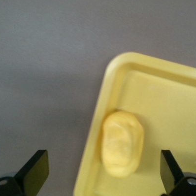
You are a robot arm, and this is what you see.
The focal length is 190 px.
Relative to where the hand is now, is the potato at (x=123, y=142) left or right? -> Right, I think.
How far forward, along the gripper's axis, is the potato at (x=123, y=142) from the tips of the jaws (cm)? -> 11.2 cm ahead.
